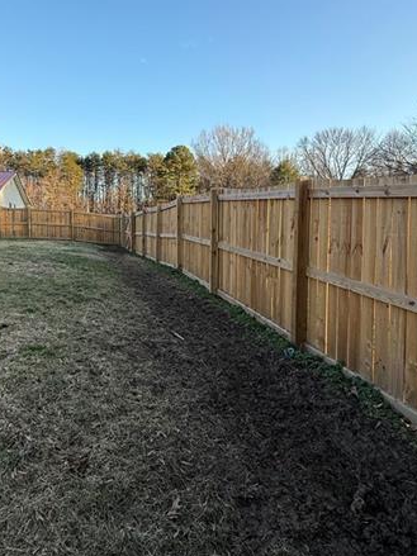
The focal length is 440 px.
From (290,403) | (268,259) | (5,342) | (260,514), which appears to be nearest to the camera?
(260,514)

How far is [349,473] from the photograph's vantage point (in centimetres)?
267

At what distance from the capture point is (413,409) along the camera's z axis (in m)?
3.22

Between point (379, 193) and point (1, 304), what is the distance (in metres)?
4.60

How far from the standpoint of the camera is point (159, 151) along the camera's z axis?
43.4m

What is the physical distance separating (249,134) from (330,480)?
3656 centimetres

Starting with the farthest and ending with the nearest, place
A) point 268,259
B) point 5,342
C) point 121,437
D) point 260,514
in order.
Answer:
point 268,259 → point 5,342 → point 121,437 → point 260,514

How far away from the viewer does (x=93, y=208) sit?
42.0m

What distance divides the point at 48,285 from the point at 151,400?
4.37 meters

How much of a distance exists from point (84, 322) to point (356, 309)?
3065 mm

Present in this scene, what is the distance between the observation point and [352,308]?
3949mm

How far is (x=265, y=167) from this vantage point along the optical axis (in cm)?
3654

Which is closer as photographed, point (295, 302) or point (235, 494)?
point (235, 494)

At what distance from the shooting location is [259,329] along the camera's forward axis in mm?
5579

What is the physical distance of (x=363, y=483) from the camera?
2569 millimetres

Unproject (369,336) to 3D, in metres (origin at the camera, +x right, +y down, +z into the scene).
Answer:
(1.24, 0.45, 3.73)

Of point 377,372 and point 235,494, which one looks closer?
point 235,494

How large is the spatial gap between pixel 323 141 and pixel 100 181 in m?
22.3

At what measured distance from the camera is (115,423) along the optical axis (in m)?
3.02

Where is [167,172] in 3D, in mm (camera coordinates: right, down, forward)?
(-3768, -9579, 39371)

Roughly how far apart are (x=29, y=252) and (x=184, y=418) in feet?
32.5

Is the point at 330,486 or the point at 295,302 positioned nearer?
the point at 330,486

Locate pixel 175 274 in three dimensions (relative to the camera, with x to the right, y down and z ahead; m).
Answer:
(-0.83, -0.12, 10.61)
